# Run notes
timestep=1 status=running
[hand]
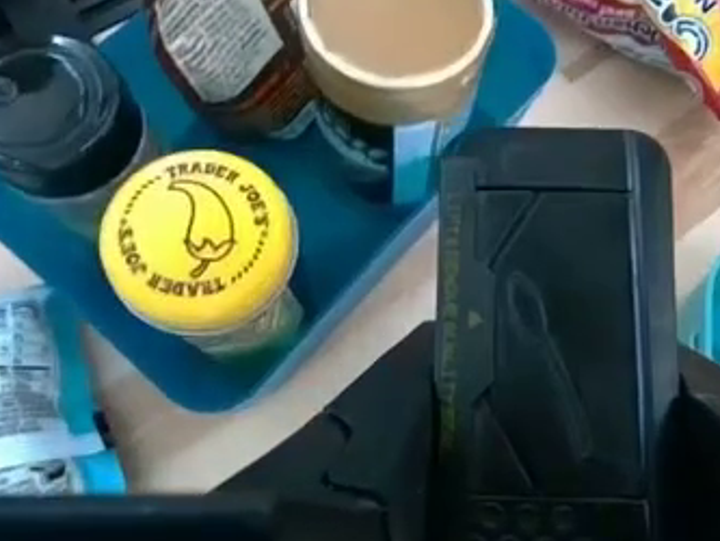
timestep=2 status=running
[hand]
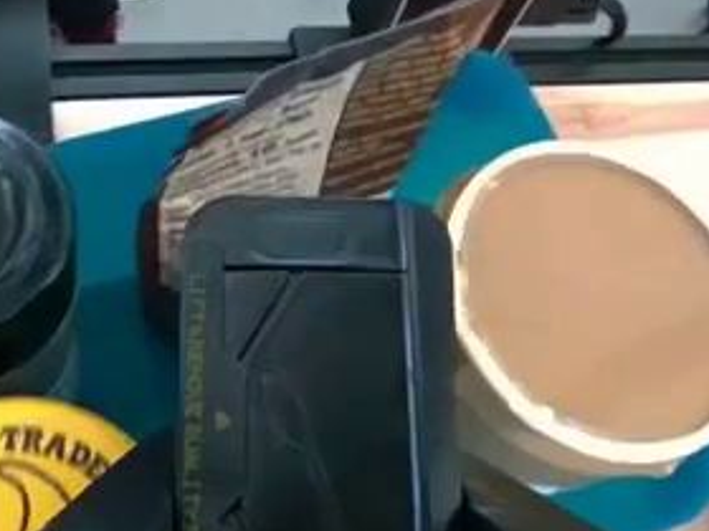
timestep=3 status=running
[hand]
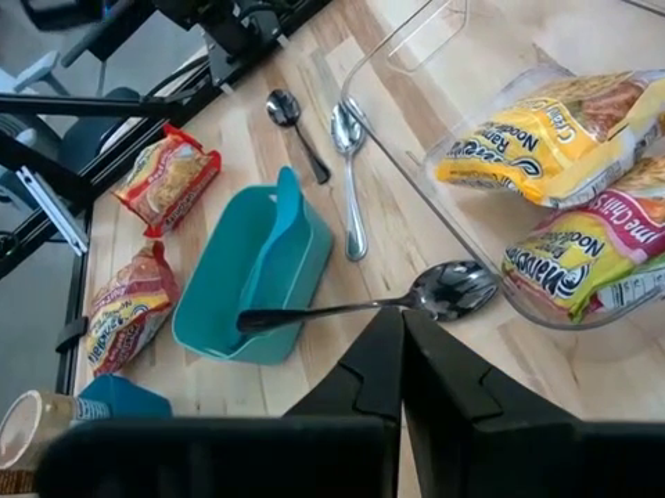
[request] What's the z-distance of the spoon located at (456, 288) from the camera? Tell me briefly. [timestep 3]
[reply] Around 12.1 inches.
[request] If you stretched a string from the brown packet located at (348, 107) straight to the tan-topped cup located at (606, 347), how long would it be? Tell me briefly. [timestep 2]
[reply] Approximately 2.5 inches.
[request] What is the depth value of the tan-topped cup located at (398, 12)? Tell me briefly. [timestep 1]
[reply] Roughly 8.2 inches from the viewpoint.
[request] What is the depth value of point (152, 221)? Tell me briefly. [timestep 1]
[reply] Maybe 7.5 inches.
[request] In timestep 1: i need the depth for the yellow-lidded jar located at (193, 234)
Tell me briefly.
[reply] I'd say 7.5 inches.
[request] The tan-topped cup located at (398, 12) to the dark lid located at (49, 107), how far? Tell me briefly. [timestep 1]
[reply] Roughly 4.0 inches in a straight line.
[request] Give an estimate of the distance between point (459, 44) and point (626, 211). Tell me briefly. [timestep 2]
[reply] I get 1.8 inches.
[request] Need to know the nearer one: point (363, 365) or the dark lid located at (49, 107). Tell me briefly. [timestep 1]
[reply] The closer one is the dark lid located at (49, 107).
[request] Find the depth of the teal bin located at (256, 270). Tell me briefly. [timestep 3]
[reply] It's roughly 16.9 inches from the lens.
